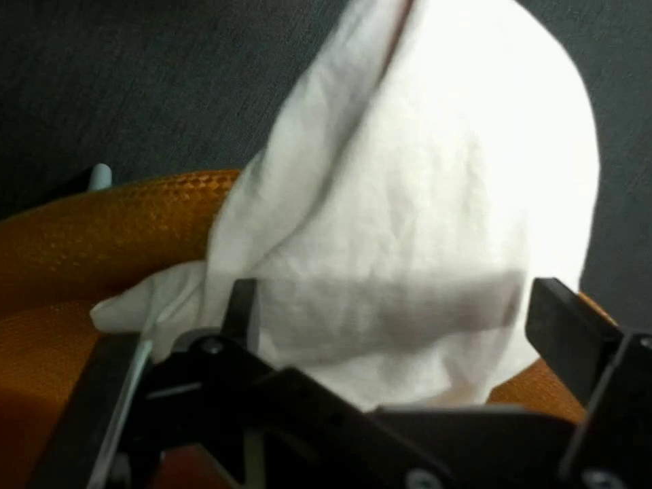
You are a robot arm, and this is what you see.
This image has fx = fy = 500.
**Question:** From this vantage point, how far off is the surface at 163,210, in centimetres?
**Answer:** Somewhere near 18 cm.

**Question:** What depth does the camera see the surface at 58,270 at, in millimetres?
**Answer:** It's 209 mm away.

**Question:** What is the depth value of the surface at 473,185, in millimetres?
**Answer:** The surface at 473,185 sits about 161 mm away.

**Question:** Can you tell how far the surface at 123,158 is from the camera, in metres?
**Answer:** I'd say 0.93 m.

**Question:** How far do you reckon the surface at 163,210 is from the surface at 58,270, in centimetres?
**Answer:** Close to 6 cm.

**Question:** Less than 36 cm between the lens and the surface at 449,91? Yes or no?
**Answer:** Yes

